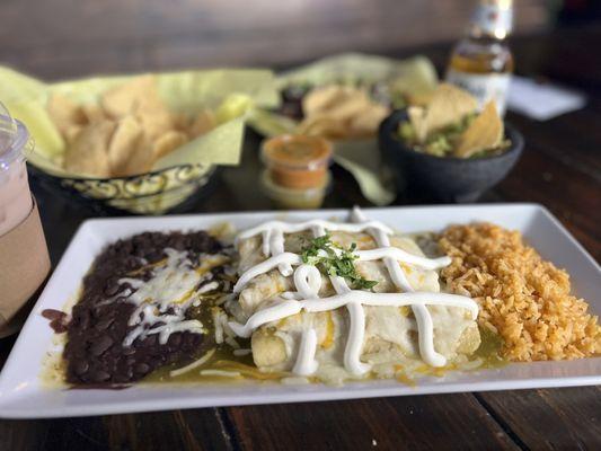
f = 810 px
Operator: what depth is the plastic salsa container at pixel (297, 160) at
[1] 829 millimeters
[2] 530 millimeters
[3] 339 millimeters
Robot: [1]
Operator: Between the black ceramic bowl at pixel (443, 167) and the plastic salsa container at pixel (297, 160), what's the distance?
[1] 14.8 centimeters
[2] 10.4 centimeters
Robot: [1]
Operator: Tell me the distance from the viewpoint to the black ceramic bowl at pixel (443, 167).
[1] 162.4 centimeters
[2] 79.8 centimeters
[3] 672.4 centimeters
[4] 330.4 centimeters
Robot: [2]
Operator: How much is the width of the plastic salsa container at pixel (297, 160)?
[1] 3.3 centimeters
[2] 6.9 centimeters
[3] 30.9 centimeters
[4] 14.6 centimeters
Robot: [2]
